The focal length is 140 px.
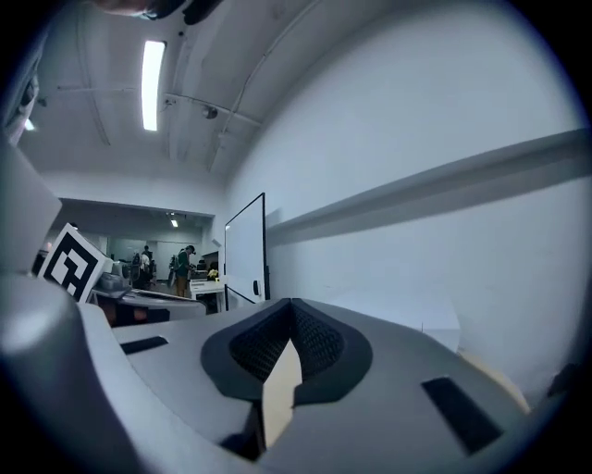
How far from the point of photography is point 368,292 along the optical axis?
694 mm

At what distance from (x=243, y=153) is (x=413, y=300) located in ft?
8.93

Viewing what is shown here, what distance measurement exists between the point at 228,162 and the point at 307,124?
7.083 feet

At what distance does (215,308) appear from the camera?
265.6 cm

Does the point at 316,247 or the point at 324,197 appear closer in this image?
the point at 324,197

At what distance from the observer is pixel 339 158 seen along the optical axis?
2.376 feet

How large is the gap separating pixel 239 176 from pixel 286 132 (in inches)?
50.63

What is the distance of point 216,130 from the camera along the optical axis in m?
1.80

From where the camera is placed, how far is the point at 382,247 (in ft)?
2.19

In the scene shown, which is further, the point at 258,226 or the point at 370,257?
the point at 258,226

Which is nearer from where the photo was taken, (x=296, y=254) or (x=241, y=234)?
(x=296, y=254)

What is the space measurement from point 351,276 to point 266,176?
3.953ft

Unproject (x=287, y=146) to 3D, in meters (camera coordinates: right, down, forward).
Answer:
(-0.056, -0.769, 1.128)

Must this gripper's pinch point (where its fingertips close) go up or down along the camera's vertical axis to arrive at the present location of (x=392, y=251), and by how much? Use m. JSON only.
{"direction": "down", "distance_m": 0.042}

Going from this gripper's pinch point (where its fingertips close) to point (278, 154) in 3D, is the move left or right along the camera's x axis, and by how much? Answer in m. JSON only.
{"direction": "left", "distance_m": 0.133}

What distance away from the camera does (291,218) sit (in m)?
1.02

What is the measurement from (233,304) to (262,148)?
2.62 meters

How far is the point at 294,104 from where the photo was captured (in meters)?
1.10

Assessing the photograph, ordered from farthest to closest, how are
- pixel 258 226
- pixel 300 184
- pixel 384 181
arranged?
pixel 258 226, pixel 300 184, pixel 384 181

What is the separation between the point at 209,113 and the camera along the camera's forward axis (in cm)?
118.1

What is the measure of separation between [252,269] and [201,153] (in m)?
2.71

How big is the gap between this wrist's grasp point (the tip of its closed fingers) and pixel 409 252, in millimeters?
732

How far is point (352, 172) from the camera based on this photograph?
25.97 inches

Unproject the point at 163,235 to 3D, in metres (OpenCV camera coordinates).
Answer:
(-4.880, 0.103, 4.102)

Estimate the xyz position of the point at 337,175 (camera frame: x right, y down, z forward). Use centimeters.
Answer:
(24.6, -32.4, 73.4)

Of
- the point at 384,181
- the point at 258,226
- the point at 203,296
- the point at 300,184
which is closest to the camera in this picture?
the point at 384,181

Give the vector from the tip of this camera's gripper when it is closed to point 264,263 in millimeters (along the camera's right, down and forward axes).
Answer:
(-206, 167, 875)
